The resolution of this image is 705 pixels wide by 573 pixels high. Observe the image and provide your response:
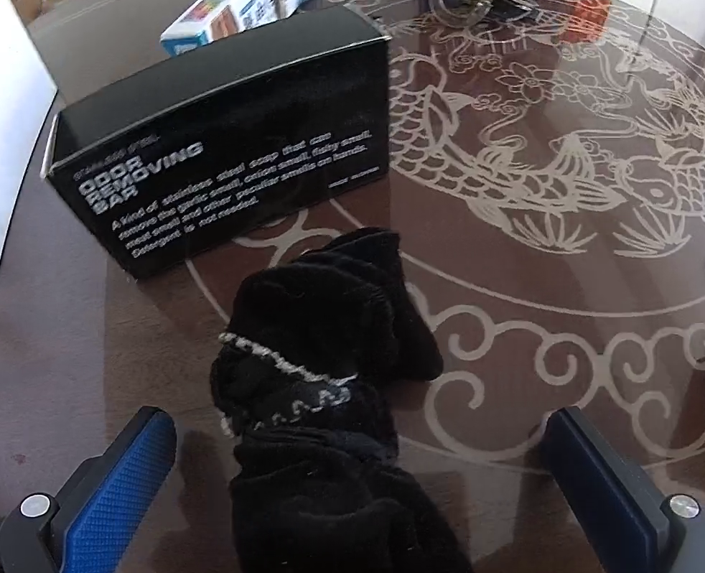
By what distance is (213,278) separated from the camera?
0.476 ft

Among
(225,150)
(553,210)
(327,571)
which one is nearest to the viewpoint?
(327,571)

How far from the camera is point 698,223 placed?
142mm

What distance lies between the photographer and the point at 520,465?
0.356 feet

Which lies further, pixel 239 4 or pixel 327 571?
pixel 239 4

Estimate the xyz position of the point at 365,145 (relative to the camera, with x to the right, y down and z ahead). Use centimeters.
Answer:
(0.4, -4.7, 14.2)

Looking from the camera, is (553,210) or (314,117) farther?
(553,210)

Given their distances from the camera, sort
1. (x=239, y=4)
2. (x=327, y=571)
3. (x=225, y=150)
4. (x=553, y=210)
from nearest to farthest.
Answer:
1. (x=327, y=571)
2. (x=225, y=150)
3. (x=553, y=210)
4. (x=239, y=4)

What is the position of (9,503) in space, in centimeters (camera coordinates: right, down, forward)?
(-12.2, 7.7, 10.8)

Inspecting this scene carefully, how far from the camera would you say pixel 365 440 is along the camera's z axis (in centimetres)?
8.9

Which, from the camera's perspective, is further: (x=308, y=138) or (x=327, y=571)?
(x=308, y=138)

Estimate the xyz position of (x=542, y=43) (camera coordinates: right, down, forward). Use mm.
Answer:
(107, -138, 206)

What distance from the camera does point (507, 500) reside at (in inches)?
4.11

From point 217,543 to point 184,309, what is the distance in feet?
0.25

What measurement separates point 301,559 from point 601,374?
10.2cm

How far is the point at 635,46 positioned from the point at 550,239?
0.19 meters

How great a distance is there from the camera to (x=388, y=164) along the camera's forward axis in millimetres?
156

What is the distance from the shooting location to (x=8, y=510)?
0.349 ft

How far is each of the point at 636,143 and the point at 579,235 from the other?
0.234 ft

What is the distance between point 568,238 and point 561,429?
73mm

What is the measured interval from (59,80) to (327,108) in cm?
24.9

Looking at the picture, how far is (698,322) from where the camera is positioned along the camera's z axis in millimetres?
122

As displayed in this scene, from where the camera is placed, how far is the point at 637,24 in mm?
226
